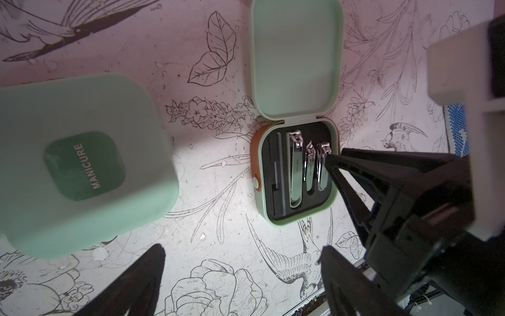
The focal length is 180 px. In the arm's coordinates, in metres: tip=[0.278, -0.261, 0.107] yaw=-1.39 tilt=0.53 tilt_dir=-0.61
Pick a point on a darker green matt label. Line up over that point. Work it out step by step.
Darker green matt label: at (83, 160)
Going straight down, the gripper lands at: (208, 198)
Error right in the image ≈ -0.089 m
Error up in the image ≈ 0.045 m
Image right, in the arm's axes = (cos(yaw), sin(yaw)) = (cos(-1.39), sin(-1.39)) = (0.180, -0.984)
Image up, in the arm's axes = (-sin(yaw), cos(yaw)) = (0.984, 0.180)
Move = error right * image right + error up * image up = -0.089 * (0.180, -0.984) + 0.045 * (0.984, 0.180) = (0.028, 0.096) m
New position = tip + move = (0.278, -0.261) + (0.028, 0.096) = (0.306, -0.165) m
Length of the move = sqrt(0.028^2 + 0.096^2) = 0.100 m
Lined up to begin with (within 0.02 m)? 0.100 >= 0.02, so no
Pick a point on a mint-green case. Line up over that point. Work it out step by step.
Mint-green case: at (90, 182)
Going straight down, the gripper lands at: (208, 198)
Error right in the image ≈ -0.087 m
Error up in the image ≈ 0.030 m
Image right, in the arm's axes = (cos(yaw), sin(yaw)) = (cos(-1.39), sin(-1.39)) = (0.180, -0.984)
Image up, in the arm's axes = (-sin(yaw), cos(yaw)) = (0.984, 0.180)
Move = error right * image right + error up * image up = -0.087 * (0.180, -0.984) + 0.030 * (0.984, 0.180) = (0.014, 0.091) m
New position = tip + move = (0.278, -0.261) + (0.014, 0.091) = (0.292, -0.170) m
Length of the move = sqrt(0.014^2 + 0.091^2) = 0.092 m
Lined up to begin with (within 0.02 m)? 0.092 >= 0.02, so no
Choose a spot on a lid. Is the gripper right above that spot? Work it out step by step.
Lid: at (297, 38)
Going straight down, the gripper lands at: (208, 198)
Error right in the image ≈ 0.101 m
Error up in the image ≈ 0.159 m
Image right, in the arm's axes = (cos(yaw), sin(yaw)) = (cos(-1.39), sin(-1.39)) = (0.180, -0.984)
Image up, in the arm's axes = (-sin(yaw), cos(yaw)) = (0.984, 0.180)
Move = error right * image right + error up * image up = 0.101 * (0.180, -0.984) + 0.159 * (0.984, 0.180) = (0.175, -0.071) m
New position = tip + move = (0.278, -0.261) + (0.175, -0.071) = (0.453, -0.332) m
Length of the move = sqrt(0.175^2 + (-0.071)^2) = 0.189 m
Lined up (within 0.02 m)? 0.189 >= 0.02, so no
